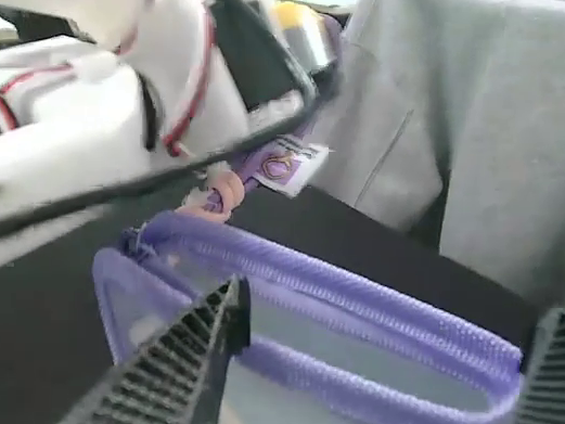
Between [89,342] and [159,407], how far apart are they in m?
0.287

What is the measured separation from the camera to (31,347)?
0.343 meters

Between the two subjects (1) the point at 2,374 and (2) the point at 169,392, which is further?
(1) the point at 2,374

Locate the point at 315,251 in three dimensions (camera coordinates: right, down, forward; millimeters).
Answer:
(29, 35, 441)

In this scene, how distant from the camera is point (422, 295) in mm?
409

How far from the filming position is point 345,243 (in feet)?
1.485

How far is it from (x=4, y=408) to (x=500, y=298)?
0.374m

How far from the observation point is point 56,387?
321mm

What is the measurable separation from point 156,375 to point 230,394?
24.2 centimetres

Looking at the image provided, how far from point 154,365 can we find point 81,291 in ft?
1.033

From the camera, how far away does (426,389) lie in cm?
33.8

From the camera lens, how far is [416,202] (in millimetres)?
543

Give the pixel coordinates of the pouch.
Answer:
[326,287]

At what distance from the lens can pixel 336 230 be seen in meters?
0.466

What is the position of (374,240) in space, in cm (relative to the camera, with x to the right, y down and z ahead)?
(8.7, 2.7, 46.0)

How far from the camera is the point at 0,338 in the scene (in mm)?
347
